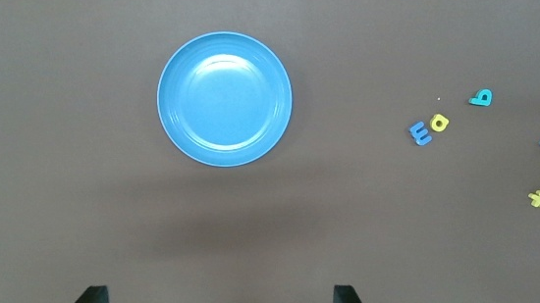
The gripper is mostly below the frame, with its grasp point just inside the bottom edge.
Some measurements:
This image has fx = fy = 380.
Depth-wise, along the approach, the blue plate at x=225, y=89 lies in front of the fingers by 420 mm.
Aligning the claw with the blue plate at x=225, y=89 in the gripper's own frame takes 22 mm to the left and 117 mm up.
